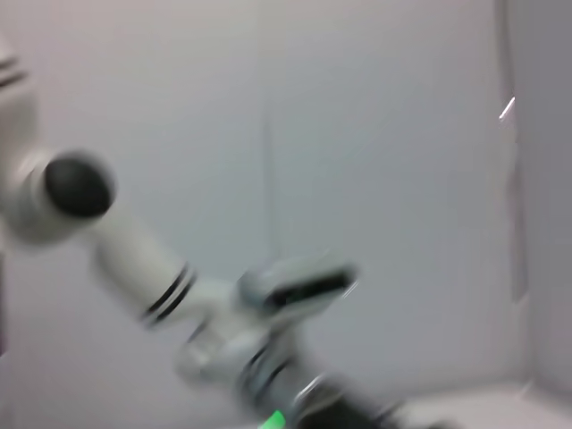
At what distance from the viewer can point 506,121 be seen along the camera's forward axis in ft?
2.37

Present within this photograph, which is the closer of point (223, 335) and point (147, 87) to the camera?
point (223, 335)

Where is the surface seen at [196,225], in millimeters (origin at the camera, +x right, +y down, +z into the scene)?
(-127, 13, 716)

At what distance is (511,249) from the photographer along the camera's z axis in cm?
73.4

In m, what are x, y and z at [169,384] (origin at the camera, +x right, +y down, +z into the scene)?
(-0.165, 0.228, 0.734)

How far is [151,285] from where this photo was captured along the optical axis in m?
0.42

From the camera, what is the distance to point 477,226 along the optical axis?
0.73 metres

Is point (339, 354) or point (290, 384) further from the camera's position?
point (339, 354)

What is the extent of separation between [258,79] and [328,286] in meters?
0.39

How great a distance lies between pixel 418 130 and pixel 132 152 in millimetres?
375

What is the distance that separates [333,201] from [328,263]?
0.34 m

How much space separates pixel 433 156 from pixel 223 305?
0.41 m

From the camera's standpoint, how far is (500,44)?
717 millimetres

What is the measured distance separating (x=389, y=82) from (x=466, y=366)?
1.298 ft

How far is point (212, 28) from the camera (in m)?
0.69

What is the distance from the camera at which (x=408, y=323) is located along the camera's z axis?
28.72 inches

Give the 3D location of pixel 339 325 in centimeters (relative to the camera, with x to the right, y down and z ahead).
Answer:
(6.3, 14.7, 72.3)

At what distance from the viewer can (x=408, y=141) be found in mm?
717

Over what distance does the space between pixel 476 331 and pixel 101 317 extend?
50.5 centimetres

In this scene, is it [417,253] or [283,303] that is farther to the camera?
[417,253]

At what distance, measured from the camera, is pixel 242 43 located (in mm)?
688
